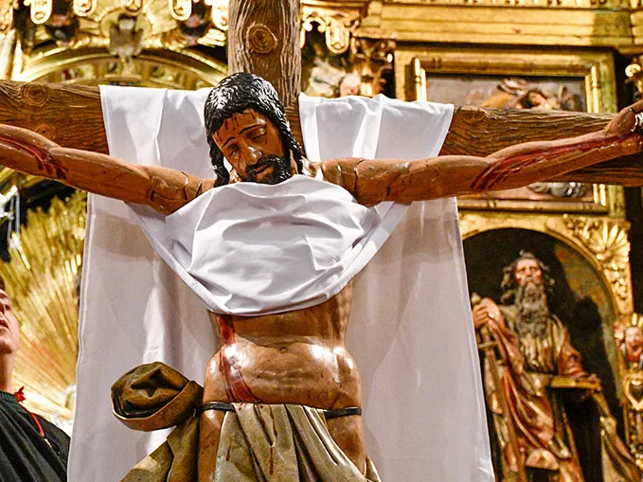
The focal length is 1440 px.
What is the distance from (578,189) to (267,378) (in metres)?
5.65

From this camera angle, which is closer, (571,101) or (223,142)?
(223,142)

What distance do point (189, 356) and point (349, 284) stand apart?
0.44 meters

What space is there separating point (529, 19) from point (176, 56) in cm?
231

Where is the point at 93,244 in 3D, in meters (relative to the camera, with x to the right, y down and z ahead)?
(-0.56, 0.01, 3.53)

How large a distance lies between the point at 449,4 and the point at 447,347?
5.48 m

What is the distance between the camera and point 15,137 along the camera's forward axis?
3.39 metres

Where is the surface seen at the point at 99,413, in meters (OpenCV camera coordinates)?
(-0.53, 0.41, 3.40)

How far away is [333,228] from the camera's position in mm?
3323

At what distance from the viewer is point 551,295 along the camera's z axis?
8.27 meters

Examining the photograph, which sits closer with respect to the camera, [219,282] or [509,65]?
[219,282]

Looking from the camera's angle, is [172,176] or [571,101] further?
[571,101]

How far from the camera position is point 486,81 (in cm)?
874

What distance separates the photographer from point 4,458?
3.52 m

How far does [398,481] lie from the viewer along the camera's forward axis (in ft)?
11.5

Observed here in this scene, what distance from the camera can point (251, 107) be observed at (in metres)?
3.38

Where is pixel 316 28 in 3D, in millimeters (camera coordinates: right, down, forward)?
(-26, -1181, 8018)

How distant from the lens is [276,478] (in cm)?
302

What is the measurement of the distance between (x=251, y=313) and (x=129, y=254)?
51 centimetres

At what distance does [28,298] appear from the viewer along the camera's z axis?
25.8 ft

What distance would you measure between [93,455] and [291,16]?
4.43ft
